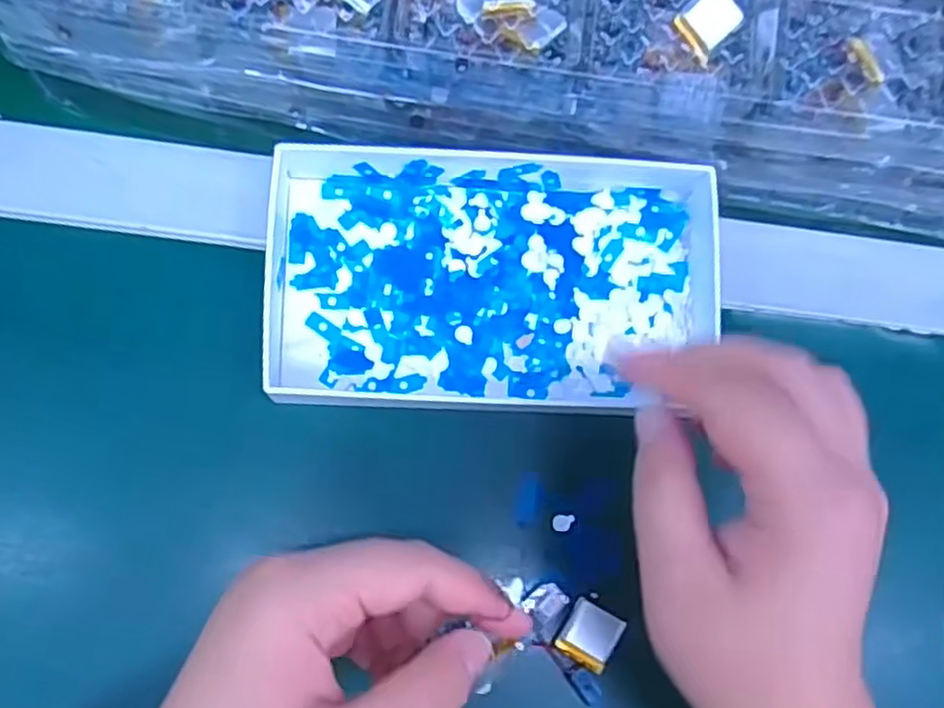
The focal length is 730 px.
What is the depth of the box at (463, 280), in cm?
29.3
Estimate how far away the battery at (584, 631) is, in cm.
28.9
